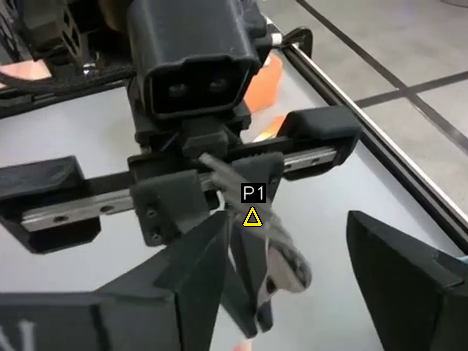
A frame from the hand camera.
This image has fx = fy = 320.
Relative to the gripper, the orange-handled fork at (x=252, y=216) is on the left.
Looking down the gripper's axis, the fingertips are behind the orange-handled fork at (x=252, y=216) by 0.040 m.
